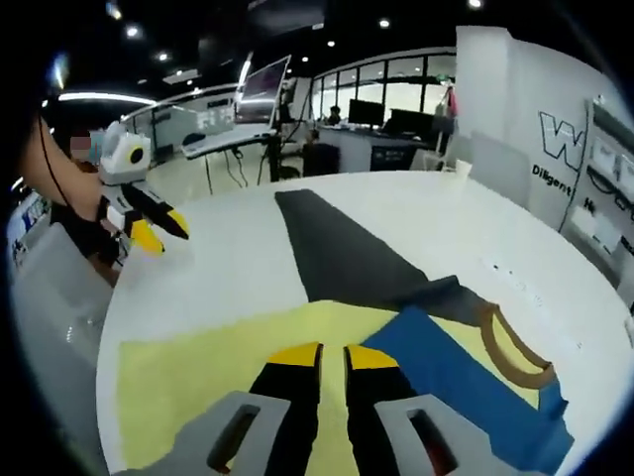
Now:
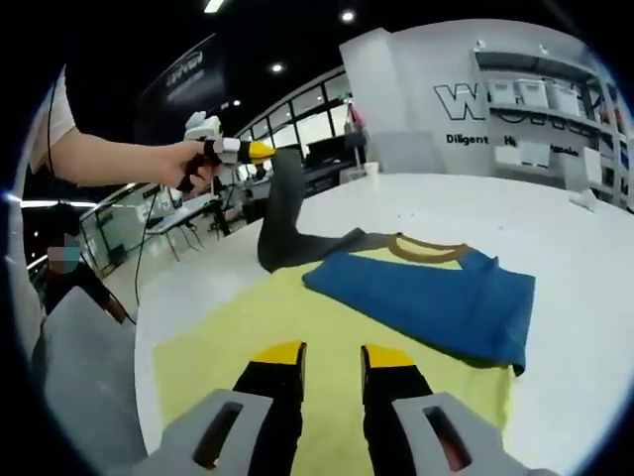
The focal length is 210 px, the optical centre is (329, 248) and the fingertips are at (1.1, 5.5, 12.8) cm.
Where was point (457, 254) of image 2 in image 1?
[541, 379]
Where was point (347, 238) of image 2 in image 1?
[435, 287]
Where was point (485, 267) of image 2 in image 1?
[553, 413]
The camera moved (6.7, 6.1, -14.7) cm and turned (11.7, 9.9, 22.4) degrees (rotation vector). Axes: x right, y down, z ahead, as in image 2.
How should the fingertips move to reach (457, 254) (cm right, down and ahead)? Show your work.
Same point in image 1: (541, 379)
Lens distortion: too large to triangulate
Estimated depth ≈ 26.5 cm
Right of the camera ≈ 18.5 cm
Down from the camera ≈ 0.8 cm
From the fingertips = (right, down, depth) - fingertips = (18.5, 0.8, 26.5) - (1.1, 5.5, 12.8) = (17.4, -4.7, 13.7) cm
Would closing now pinch that exact spot? no
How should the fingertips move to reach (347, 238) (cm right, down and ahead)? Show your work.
Same point in image 1: (435, 287)
Lens distortion: too large to triangulate
Estimated depth ≈ 37.6 cm
Right of the camera = (x - centre x) × depth / focal length = (347 - 329) × 37.6 / 210 = 3.2 cm
Down from the camera = (y - centre y) × depth / focal length = (238 - 248) × 37.6 / 210 = -1.8 cm
From the fingertips = (right, down, depth) - fingertips = (3.2, -1.8, 37.6) - (1.1, 5.5, 12.8) = (2.1, -7.3, 24.8) cm
Would closing now pinch that exact spot? no
